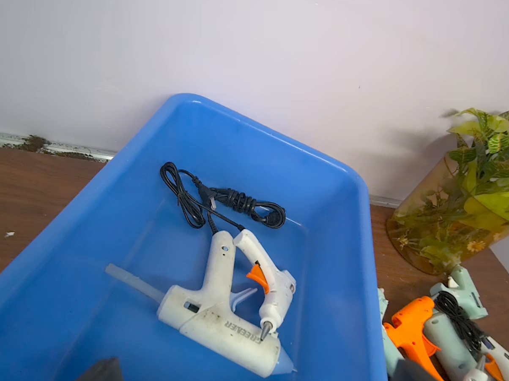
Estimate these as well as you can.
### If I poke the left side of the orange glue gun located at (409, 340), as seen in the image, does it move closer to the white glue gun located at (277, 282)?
No.

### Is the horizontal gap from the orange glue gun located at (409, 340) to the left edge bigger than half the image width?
Yes.

